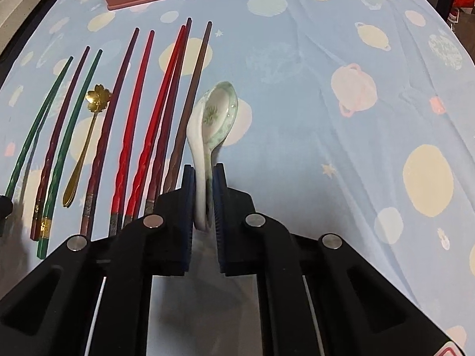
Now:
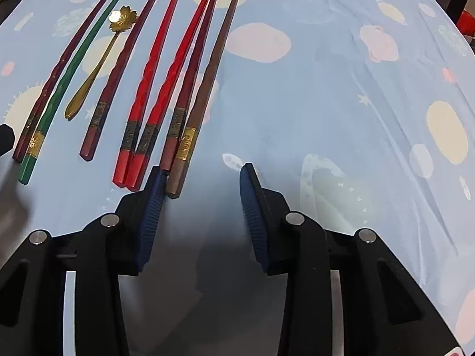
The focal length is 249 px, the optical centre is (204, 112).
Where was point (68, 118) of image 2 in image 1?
[65, 206]
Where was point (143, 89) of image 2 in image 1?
[120, 180]
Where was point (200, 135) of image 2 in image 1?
hidden
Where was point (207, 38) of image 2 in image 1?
[173, 118]
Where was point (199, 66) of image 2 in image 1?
[166, 155]
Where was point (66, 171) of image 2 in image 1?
hidden
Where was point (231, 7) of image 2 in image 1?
[196, 73]
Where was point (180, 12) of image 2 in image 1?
[148, 86]
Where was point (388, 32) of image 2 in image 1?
[367, 69]
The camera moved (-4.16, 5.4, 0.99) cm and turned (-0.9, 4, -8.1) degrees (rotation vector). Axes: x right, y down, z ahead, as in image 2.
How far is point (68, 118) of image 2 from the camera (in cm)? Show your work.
In image 1: (65, 206)
Lens distortion: too large to triangulate
Depth by eye ≈ 15.5 cm
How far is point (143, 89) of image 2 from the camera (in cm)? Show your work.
In image 1: (120, 180)
Lens distortion: too large to triangulate
Depth by eye ≈ 16.2 cm
